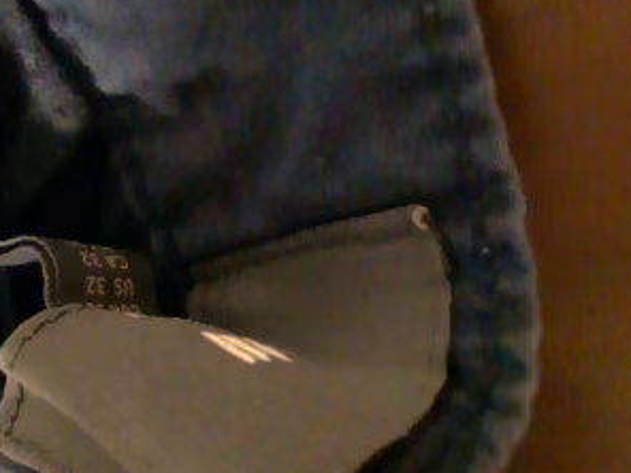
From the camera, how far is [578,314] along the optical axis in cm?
7.5

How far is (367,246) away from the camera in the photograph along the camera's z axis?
78mm

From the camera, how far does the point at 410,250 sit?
0.249ft

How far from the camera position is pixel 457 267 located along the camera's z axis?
0.248 feet
